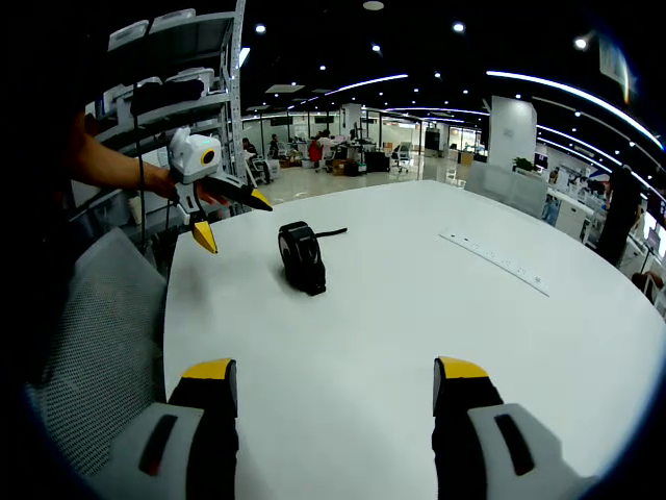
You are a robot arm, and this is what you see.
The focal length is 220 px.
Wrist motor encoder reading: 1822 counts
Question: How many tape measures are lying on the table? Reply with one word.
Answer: One

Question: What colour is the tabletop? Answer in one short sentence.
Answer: The tabletop is white.

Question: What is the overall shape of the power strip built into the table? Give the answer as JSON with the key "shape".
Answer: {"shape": "long thin rectangle"}

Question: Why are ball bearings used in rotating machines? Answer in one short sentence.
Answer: They reduce friction between the moving parts.

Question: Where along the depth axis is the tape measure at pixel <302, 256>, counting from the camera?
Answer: Around 30.5 centimetres

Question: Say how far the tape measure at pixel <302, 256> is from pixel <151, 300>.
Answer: Around 28.1 centimetres

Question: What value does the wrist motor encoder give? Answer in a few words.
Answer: 1822 counts

